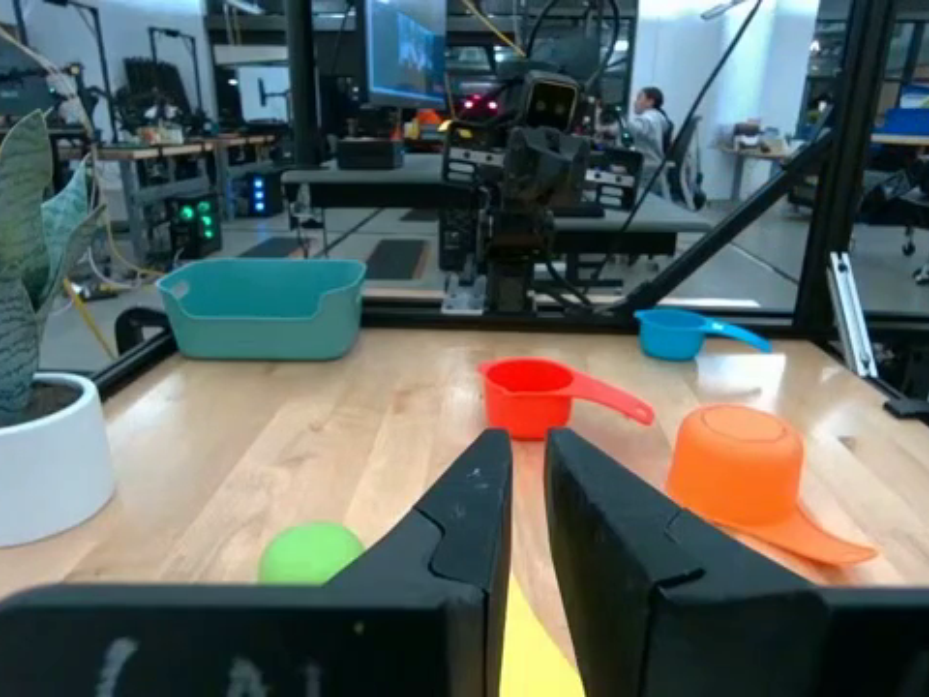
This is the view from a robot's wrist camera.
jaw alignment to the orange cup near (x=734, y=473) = 14.5 cm right; 13.8 cm down.
